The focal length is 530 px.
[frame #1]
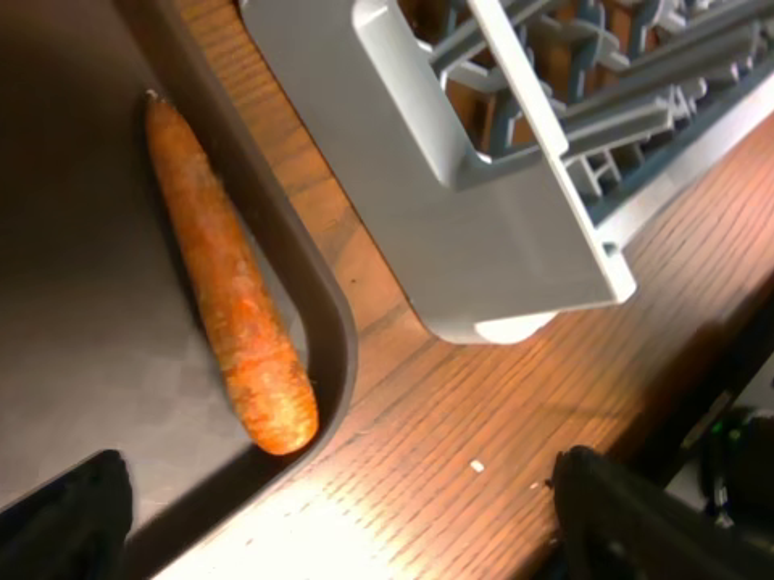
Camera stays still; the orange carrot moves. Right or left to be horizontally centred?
Right
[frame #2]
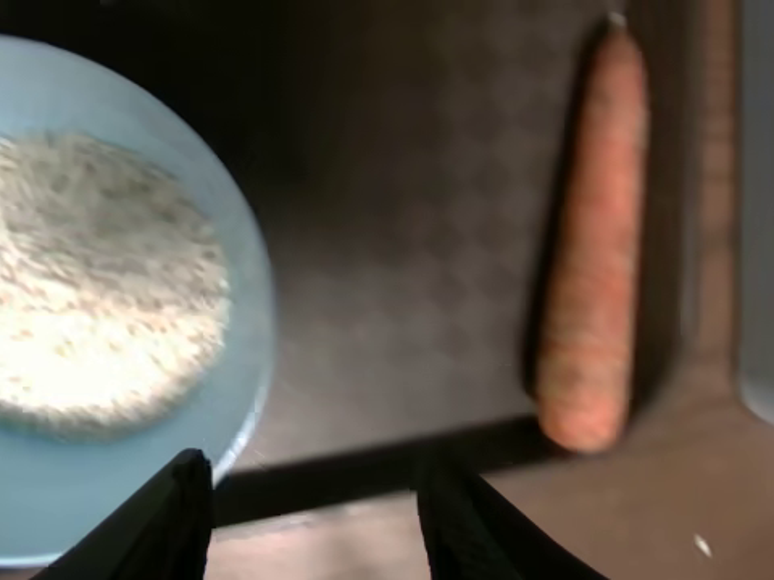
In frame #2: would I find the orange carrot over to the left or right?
Right
